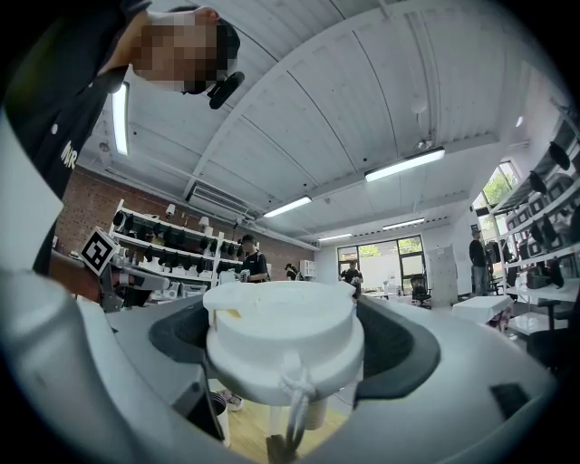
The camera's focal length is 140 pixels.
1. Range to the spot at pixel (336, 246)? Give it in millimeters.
5842 millimeters
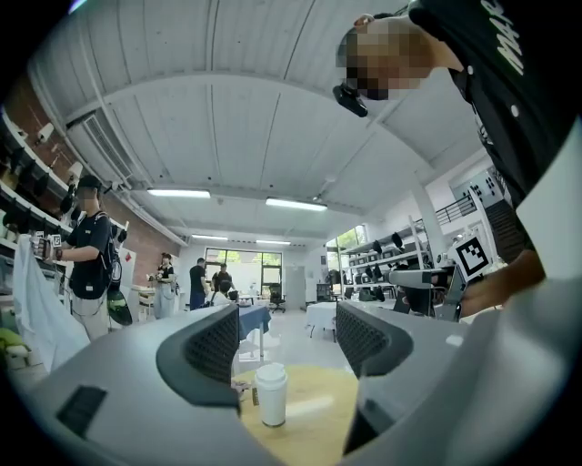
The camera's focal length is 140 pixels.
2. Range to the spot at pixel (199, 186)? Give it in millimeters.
2425 millimeters
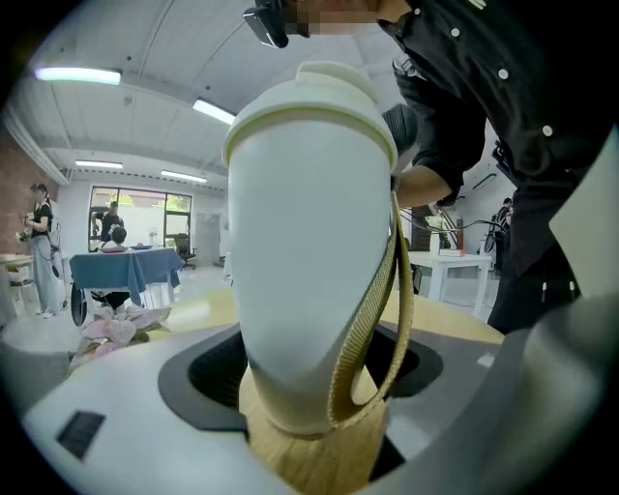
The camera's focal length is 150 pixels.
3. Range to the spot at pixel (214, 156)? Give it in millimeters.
2809 millimeters
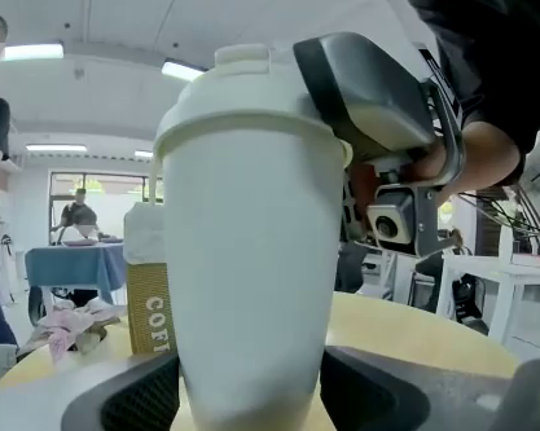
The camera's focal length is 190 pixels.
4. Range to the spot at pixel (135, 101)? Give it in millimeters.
2534 millimeters
